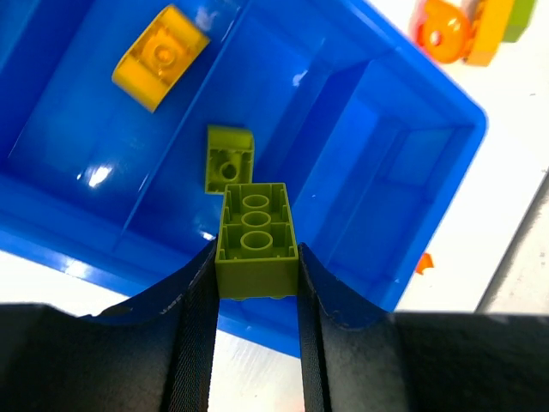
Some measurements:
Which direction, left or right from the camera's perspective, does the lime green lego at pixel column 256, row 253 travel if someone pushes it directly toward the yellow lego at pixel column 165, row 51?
Left.

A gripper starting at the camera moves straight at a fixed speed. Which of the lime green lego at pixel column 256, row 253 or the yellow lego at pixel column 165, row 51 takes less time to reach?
The lime green lego.

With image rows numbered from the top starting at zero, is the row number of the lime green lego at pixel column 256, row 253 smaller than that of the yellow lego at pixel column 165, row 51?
No.

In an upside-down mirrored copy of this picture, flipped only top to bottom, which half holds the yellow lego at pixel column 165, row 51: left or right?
Left.

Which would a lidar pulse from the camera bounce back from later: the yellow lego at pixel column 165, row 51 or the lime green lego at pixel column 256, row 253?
The yellow lego.

